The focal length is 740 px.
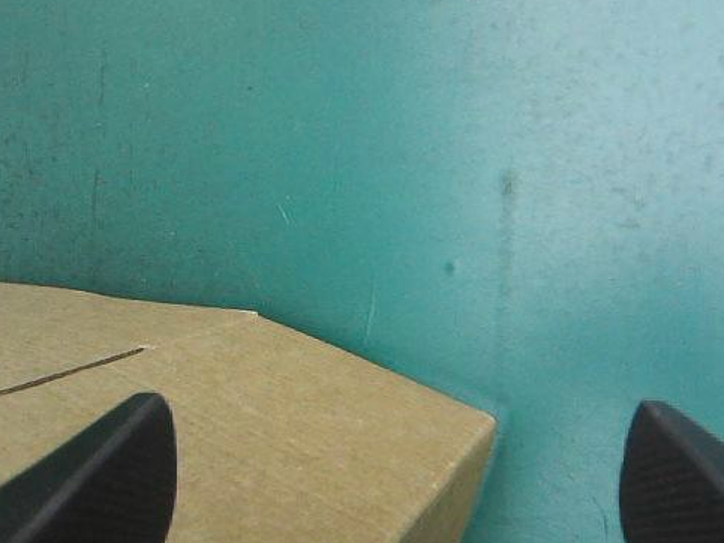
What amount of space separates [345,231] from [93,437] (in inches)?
7.87

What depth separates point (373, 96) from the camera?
0.954 ft

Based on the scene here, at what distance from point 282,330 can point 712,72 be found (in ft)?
0.60

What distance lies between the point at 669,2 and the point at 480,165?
0.274ft

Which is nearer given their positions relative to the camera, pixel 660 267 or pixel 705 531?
pixel 705 531

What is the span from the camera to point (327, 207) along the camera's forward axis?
0.986 ft

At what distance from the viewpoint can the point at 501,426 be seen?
0.27 metres

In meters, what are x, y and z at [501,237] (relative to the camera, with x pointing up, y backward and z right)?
(0.012, -0.271, 0.051)

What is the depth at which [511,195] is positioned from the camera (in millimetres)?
269

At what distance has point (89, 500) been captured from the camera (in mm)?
94

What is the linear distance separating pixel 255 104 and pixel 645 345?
0.18 meters

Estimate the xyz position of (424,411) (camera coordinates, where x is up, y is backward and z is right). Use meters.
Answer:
(-0.049, -0.258, 0.022)

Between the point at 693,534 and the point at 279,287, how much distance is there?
22.9cm

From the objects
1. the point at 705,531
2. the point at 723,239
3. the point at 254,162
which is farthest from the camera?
the point at 254,162

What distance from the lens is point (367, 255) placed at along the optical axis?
0.963ft

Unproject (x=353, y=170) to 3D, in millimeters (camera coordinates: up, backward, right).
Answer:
(41, -295, -4)

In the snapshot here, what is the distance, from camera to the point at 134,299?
336 mm

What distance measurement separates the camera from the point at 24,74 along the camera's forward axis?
364mm

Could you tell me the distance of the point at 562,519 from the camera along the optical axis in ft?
0.87

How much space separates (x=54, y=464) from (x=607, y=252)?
20.5cm

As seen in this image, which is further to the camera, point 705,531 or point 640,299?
point 640,299

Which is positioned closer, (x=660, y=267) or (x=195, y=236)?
(x=660, y=267)

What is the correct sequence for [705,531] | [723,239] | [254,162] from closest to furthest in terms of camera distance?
[705,531] → [723,239] → [254,162]
